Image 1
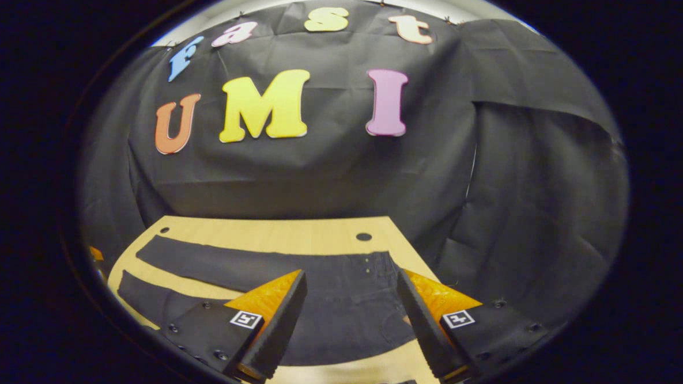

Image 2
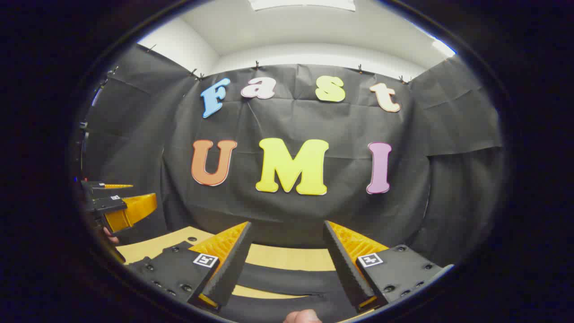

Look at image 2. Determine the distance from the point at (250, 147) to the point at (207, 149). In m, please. About 0.269 metres apart.
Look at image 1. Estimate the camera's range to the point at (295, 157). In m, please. It's 0.621 metres away.
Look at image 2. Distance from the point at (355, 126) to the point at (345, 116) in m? Roughly 0.094 metres in a straight line.
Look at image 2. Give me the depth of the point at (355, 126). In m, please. Approximately 0.730 metres.
